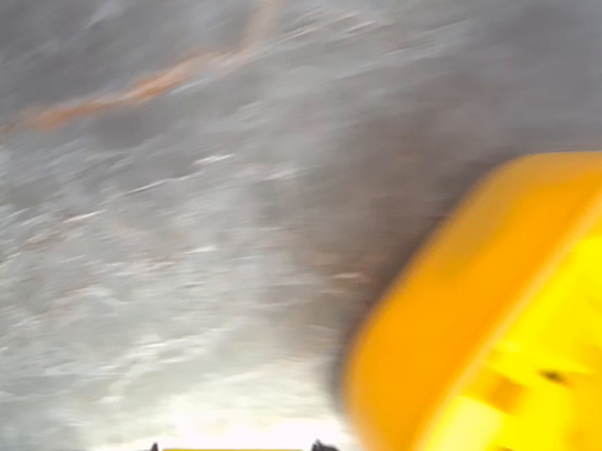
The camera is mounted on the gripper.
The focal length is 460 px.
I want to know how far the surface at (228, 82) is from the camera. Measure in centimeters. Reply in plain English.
Maybe 16.0 cm.
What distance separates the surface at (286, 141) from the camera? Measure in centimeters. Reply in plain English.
About 17.3 cm.
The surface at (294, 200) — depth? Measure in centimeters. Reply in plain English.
Somewhere near 17.9 cm.
